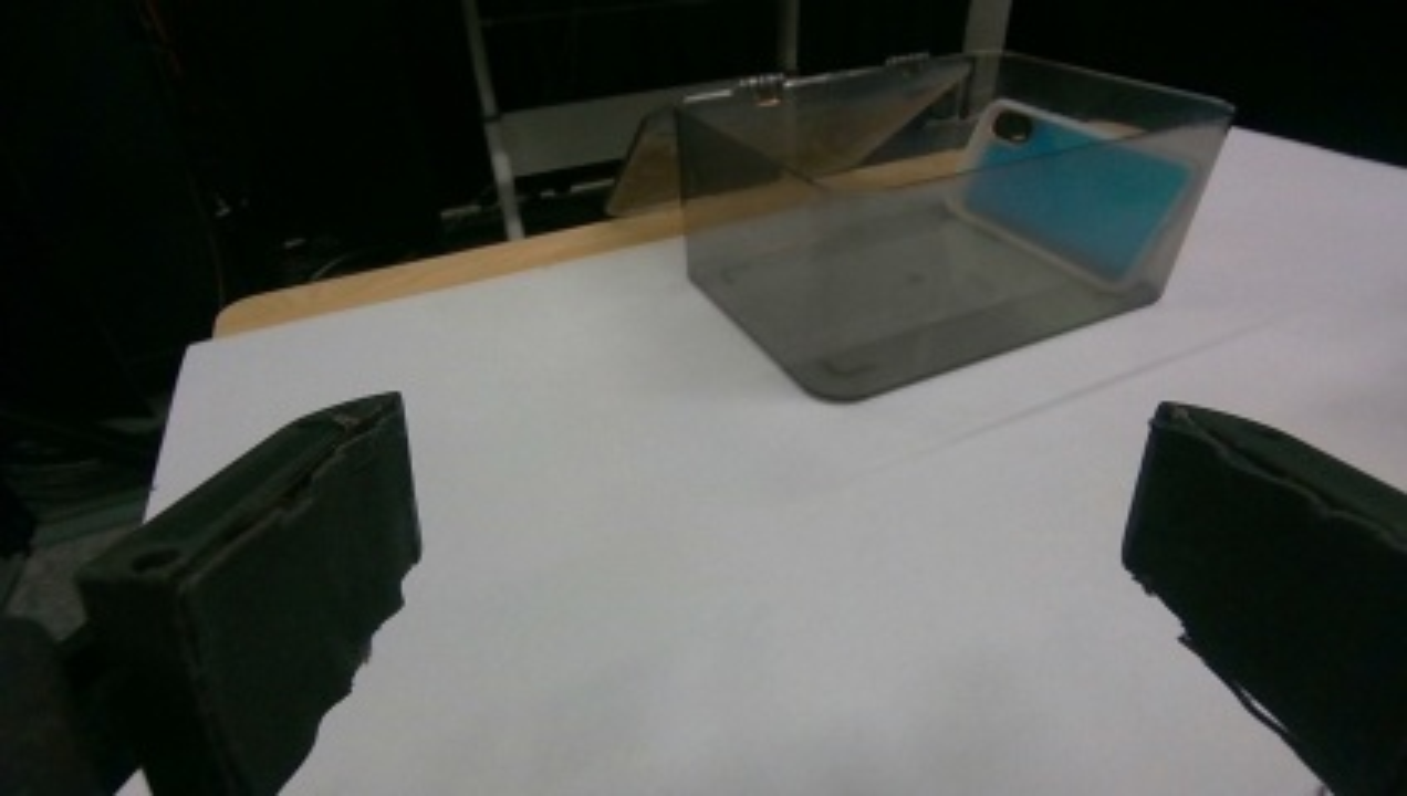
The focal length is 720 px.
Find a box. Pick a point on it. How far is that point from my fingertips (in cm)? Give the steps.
Where the fingertips would meet: pixel (764, 446), depth ~ 11.4 cm
Box: pixel (940, 203), depth ~ 28.3 cm
Ahead = object depth - fingertip depth = 28.3 - 11.4 = 16.9 cm
Right of the fingertips ~ 8.4 cm
Down from the fingertips ~ -8.4 cm
Distance = sqrt(ahead**2 + right**2 + down**2) = sqrt(16.9**2 + 8.4**2 + (-8.4)**2) = 20.7 cm
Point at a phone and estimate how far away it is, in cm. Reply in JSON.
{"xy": [1073, 190], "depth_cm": 31.1}
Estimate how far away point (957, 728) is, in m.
0.202
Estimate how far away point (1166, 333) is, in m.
0.363
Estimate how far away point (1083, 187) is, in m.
0.313
